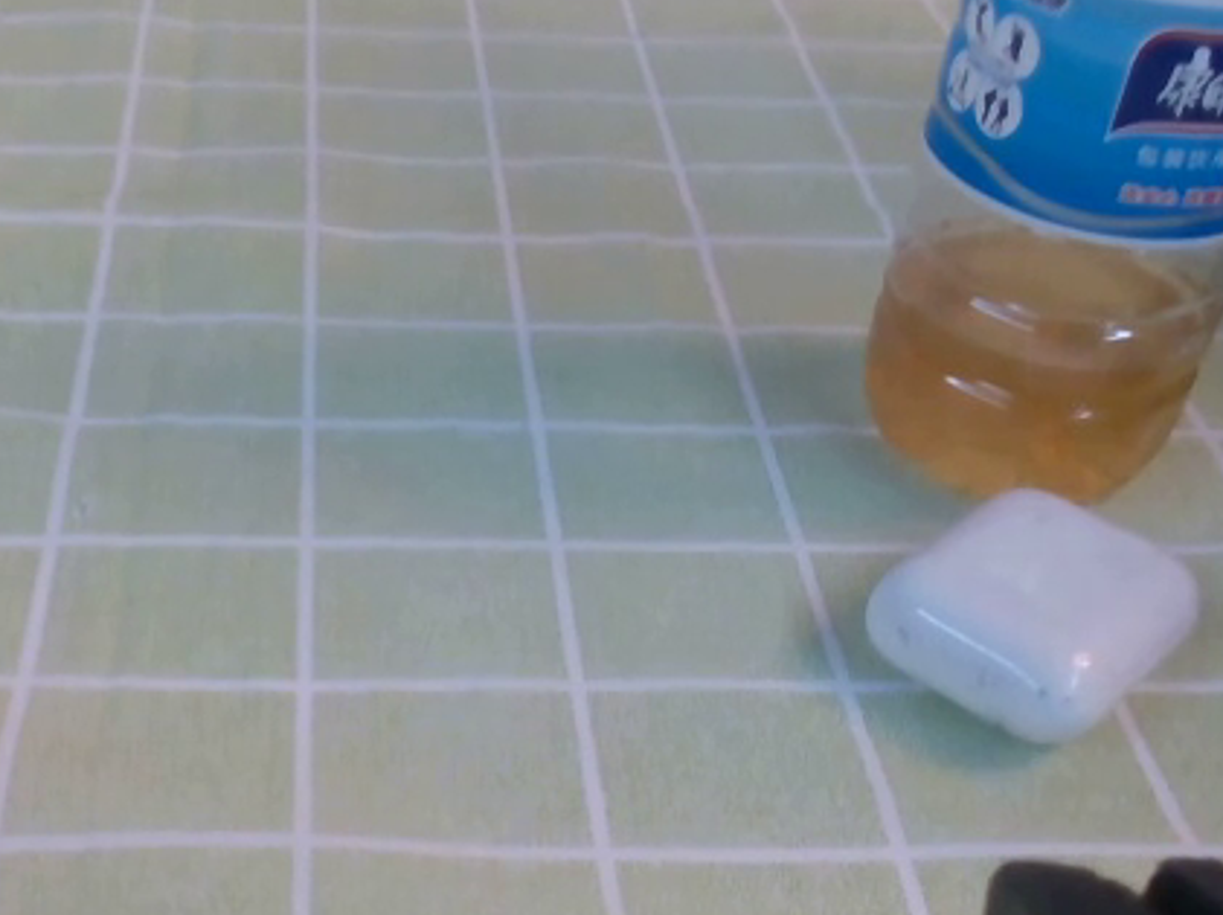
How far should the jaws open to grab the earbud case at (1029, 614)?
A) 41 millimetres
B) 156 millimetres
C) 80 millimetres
A
